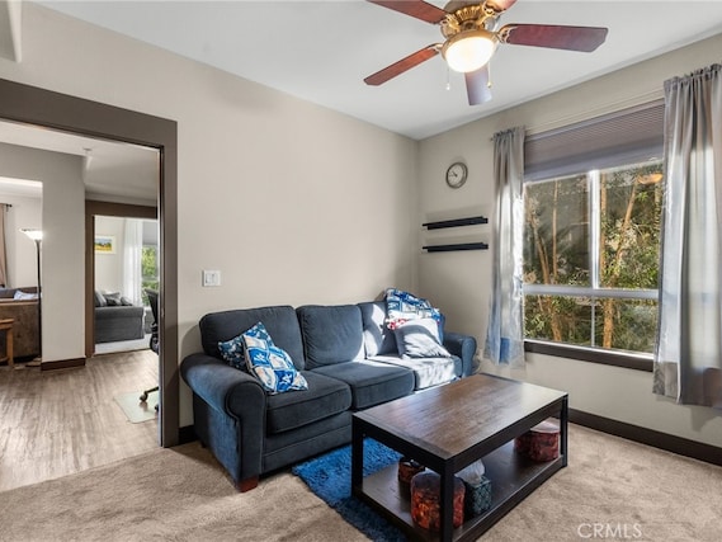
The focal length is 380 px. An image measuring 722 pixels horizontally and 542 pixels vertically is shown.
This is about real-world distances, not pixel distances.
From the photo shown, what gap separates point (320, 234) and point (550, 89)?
2366 millimetres

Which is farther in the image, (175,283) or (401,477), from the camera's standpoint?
(175,283)

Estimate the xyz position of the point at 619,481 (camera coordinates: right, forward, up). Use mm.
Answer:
(1525, 2162, -1238)

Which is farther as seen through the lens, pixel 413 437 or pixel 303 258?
pixel 303 258

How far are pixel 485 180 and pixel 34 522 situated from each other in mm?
3968

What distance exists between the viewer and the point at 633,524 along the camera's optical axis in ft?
5.88

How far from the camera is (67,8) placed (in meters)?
2.32

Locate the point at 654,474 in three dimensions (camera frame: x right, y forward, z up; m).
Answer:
(1.80, 2.24, -1.24)

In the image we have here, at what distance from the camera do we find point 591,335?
10.1 feet

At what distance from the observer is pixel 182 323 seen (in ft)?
9.17

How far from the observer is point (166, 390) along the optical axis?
2.71 m

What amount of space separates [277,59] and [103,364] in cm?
443

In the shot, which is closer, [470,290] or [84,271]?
[470,290]

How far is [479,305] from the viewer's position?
3.79m

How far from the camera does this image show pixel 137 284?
29.3ft

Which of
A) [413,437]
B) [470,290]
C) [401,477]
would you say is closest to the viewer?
[413,437]

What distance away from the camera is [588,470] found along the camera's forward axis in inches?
90.2

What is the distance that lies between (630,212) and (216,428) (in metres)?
3.35

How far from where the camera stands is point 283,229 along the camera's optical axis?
3.35m

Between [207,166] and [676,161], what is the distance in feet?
10.9

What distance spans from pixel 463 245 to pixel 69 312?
15.7 feet

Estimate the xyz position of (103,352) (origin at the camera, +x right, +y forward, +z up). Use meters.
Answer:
(-3.71, 5.66, -1.17)

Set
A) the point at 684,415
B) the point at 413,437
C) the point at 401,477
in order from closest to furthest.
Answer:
the point at 413,437 → the point at 401,477 → the point at 684,415
